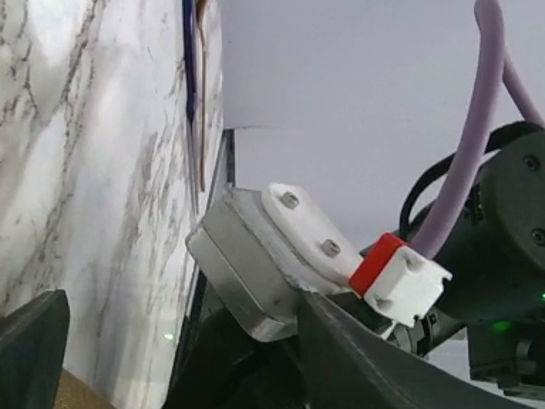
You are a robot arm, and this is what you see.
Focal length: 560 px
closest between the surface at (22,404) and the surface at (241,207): The surface at (22,404).
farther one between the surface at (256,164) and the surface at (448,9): The surface at (256,164).
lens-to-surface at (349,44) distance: 65 centimeters.
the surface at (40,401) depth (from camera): 12 centimeters.
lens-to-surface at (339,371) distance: 11 centimeters.
